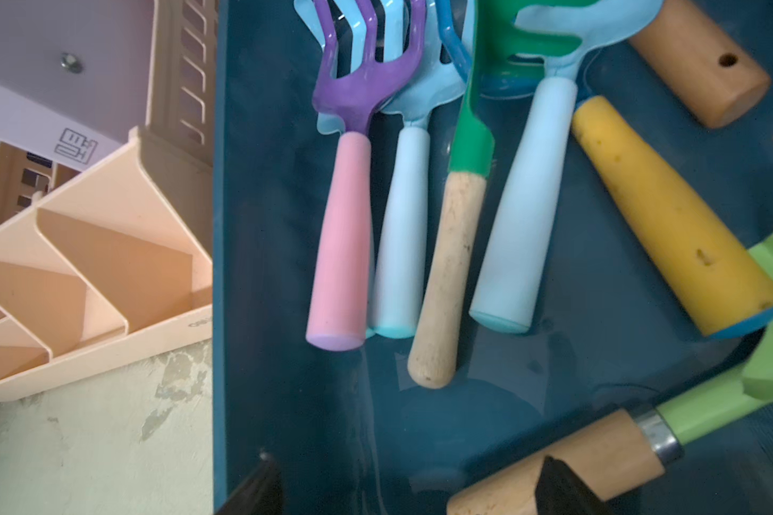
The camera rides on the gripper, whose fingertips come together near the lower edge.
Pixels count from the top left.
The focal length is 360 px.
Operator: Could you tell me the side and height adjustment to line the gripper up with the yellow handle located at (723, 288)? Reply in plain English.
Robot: The gripper is lined up with the yellow handle located at (723, 288) once it moves 102 millimeters right and 34 millimeters up.
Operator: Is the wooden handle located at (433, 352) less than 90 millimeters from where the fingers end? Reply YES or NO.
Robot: YES
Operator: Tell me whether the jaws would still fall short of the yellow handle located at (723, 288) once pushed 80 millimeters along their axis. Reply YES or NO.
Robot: NO
